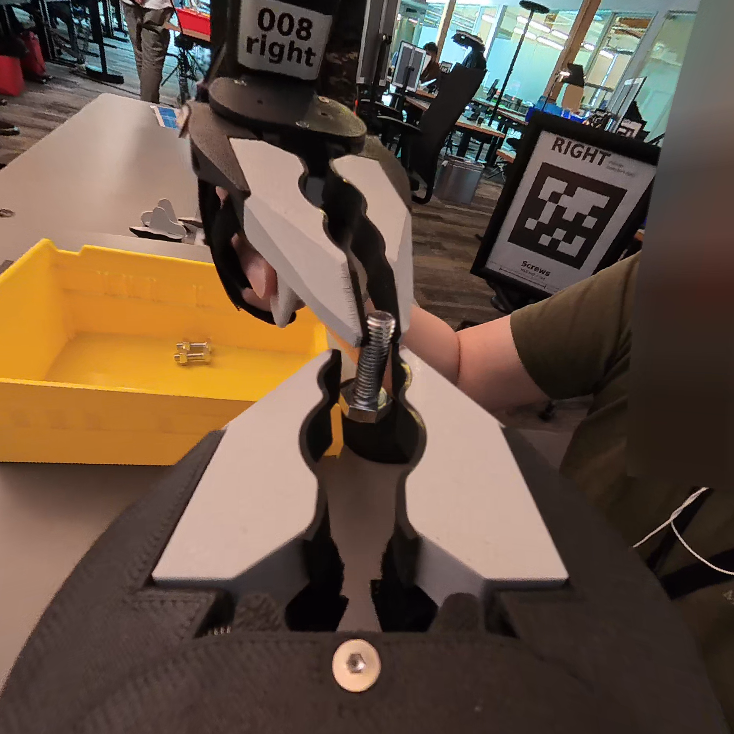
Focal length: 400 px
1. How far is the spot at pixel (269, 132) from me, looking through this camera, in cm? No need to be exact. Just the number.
18
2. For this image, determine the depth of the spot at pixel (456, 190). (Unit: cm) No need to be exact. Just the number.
429
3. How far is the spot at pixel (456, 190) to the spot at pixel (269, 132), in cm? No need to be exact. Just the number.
457
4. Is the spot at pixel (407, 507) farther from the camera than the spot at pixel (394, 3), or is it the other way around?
spot at pixel (394, 3)
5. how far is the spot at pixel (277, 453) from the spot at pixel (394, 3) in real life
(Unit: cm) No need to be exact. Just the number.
209
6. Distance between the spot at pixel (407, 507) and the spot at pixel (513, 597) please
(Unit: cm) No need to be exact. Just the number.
2
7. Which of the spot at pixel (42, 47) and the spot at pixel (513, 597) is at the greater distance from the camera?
spot at pixel (42, 47)
